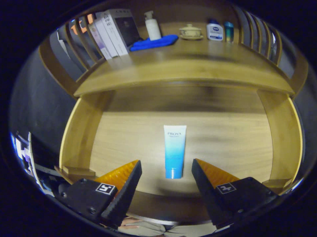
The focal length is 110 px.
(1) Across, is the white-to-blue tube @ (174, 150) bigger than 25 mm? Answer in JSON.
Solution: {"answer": true}
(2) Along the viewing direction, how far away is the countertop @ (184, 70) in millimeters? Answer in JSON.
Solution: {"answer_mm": 147}
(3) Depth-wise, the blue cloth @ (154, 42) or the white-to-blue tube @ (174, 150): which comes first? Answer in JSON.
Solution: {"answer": "white-to-blue tube"}
